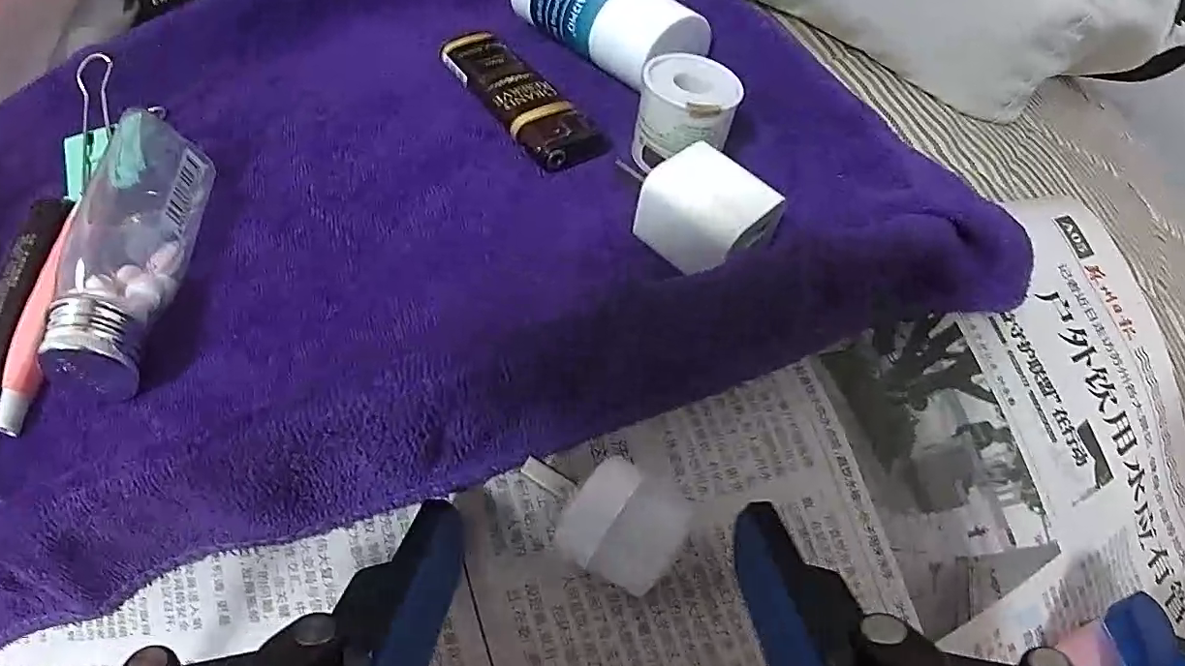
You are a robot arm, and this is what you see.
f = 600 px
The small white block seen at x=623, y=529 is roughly 2.5 centimetres across.
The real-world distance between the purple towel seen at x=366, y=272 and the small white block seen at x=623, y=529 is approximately 9.4 centimetres.
